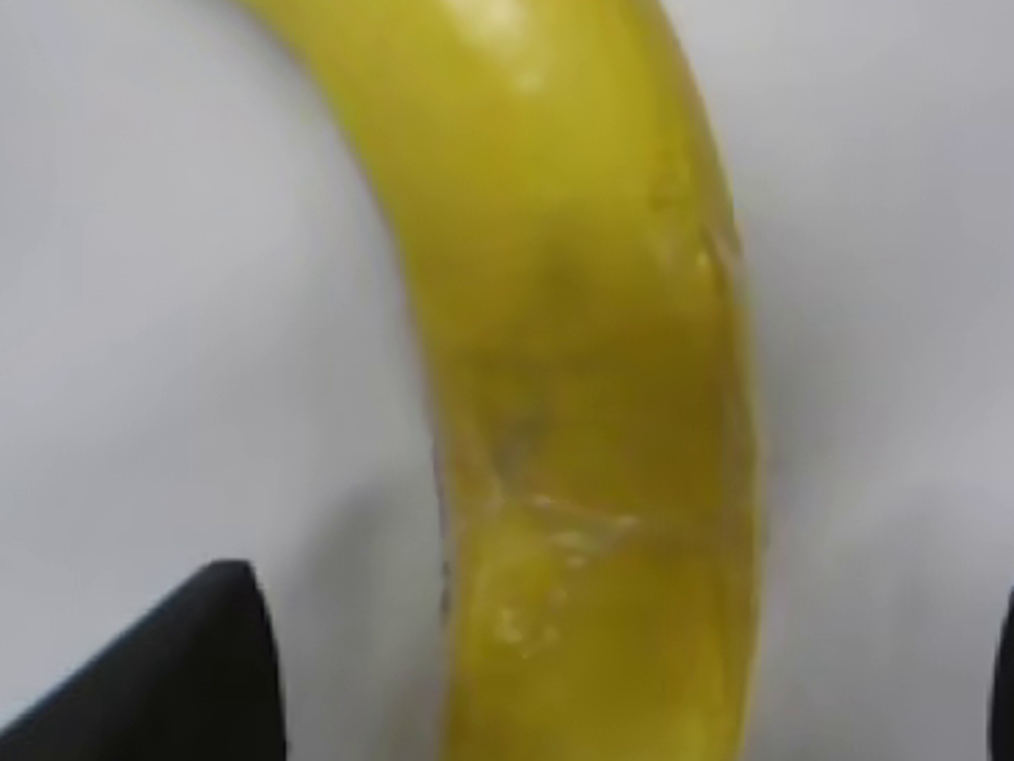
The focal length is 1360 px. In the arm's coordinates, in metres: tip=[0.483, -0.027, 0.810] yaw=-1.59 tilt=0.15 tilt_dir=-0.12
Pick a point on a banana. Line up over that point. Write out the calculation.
Banana: at (576, 409)
Spot straight below the gripper: (645, 627)
Gap right in the image ≈ -0.006 m
Gap up in the image ≈ 0.021 m
Image right, in the arm's axes = (cos(yaw), sin(yaw)) = (cos(-1.59), sin(-1.59)) = (-0.019, -1.000)
Image up, in the arm's axes = (-sin(yaw), cos(yaw)) = (1.000, -0.019)
Move = gap right · image right + gap up · image up = -0.006 · (-0.019, -1.000) + 0.021 · (1.000, -0.019) = (0.021, 0.006) m
Target = tip + move = (0.483, -0.027) + (0.021, 0.006) = (0.504, -0.021) m
Length of the move = √(0.021² + 0.006²) = 0.022 m
Lined up before moving (within 0.02 m)? 0.022 ≥ 0.02, so no
